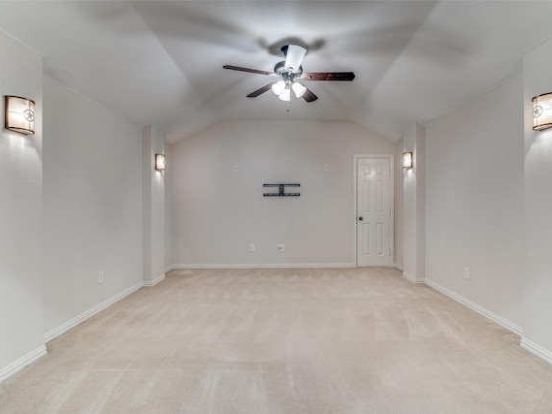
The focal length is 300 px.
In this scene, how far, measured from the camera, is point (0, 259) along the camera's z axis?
207 cm

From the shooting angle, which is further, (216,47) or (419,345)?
(216,47)

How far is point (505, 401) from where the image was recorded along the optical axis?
68.1 inches

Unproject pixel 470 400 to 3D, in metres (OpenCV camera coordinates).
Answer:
(1.17, 1.16, 1.74)

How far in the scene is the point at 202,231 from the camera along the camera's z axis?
553 cm

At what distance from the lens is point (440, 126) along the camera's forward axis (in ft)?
13.0

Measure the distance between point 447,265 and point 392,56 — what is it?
264cm

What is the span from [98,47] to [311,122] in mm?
3659

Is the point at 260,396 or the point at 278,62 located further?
the point at 278,62

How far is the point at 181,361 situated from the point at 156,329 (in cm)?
73

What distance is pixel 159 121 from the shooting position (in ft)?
14.6

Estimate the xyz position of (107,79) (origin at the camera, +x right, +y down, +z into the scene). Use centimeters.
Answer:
(-168, -126, 301)

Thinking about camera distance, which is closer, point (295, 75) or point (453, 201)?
point (295, 75)

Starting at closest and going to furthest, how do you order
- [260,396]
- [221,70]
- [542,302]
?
[260,396] < [542,302] < [221,70]

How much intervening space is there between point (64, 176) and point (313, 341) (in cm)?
276

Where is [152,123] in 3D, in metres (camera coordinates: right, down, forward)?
(-1.81, -1.23, 4.44)

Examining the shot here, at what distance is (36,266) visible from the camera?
235 centimetres

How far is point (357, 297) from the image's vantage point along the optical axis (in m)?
3.75

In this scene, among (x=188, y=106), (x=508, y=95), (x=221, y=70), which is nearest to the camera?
(x=508, y=95)

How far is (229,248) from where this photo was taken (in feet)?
18.1

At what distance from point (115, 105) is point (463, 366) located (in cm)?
423

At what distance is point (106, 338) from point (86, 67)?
2423 millimetres

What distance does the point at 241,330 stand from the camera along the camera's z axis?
9.17ft
